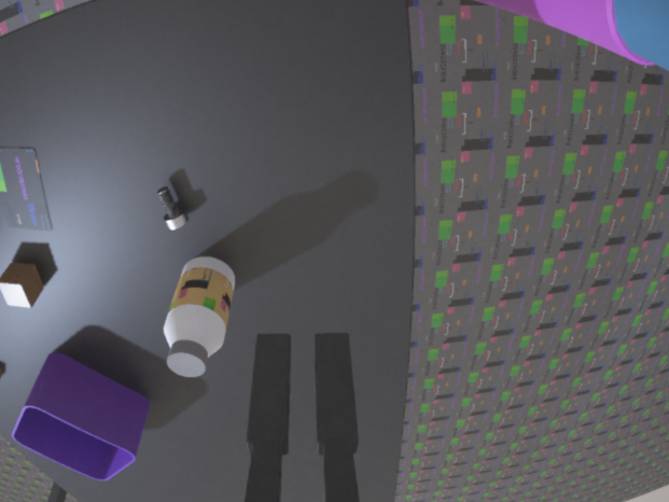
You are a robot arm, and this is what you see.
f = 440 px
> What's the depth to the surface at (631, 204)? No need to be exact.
It's 128 cm away.
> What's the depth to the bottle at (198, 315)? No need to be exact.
It's 32 cm away.
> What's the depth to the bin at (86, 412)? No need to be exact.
It's 43 cm away.
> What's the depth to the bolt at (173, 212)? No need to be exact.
It's 33 cm away.
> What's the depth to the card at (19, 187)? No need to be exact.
It's 32 cm away.
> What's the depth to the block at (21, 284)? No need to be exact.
It's 35 cm away.
